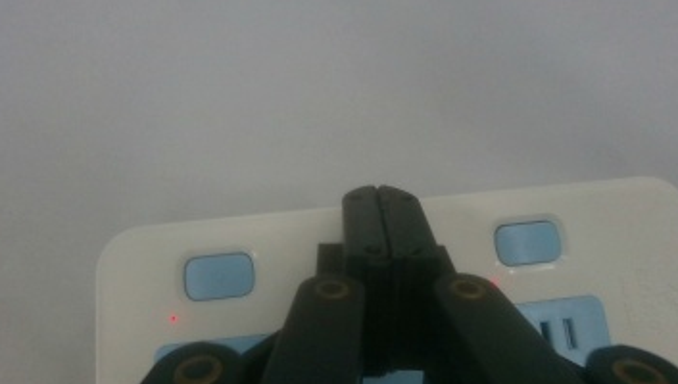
Operator: In the actual world, point column 64, row 277 is how far from point column 471, row 298?
Robot: 5.1 in
Operator: In the actual world, point column 160, row 287 is how far from point column 22, row 317?
Robot: 2.5 in
Operator: In the actual world, point column 191, row 114 is how far from point column 56, row 169?
Robot: 1.9 in
